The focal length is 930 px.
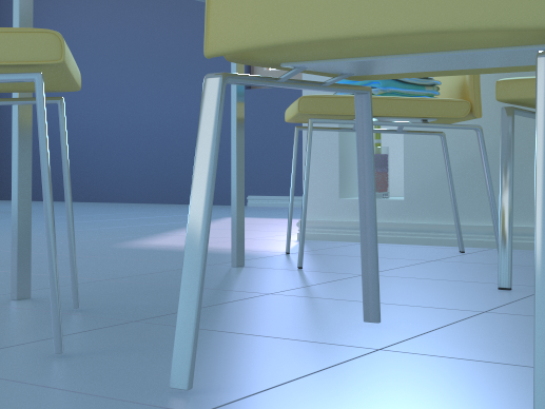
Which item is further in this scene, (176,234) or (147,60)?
(147,60)

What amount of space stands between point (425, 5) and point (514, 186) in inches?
71.9

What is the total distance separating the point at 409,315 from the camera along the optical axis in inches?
55.0

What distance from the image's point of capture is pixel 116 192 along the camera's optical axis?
6.30m

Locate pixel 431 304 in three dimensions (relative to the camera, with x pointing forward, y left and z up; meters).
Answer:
(1.52, -0.26, -0.16)

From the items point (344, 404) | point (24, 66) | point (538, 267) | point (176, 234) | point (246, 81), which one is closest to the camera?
point (538, 267)

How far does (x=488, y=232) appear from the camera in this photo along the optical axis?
102 inches

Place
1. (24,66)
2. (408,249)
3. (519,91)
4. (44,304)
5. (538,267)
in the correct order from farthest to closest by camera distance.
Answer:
(408,249)
(519,91)
(44,304)
(24,66)
(538,267)

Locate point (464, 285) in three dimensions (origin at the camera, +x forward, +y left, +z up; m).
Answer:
(1.76, -0.36, -0.15)

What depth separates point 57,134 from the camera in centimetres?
659

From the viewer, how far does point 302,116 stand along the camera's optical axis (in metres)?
2.14

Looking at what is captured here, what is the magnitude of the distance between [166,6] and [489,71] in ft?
16.7

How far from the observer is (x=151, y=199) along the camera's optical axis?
241 inches

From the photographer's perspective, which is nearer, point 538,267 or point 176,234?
point 538,267

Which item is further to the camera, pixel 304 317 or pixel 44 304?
pixel 44 304

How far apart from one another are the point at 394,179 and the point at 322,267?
1.11 meters

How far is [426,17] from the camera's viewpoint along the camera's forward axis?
802 millimetres

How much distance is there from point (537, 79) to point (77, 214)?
13.3ft

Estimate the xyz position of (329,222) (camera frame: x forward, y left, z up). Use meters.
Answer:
(2.86, -0.17, -0.05)

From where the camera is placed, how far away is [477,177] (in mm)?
2607

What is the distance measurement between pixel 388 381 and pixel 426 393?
0.06m

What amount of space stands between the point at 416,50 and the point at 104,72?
5.63m

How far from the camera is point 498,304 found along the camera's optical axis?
151 centimetres
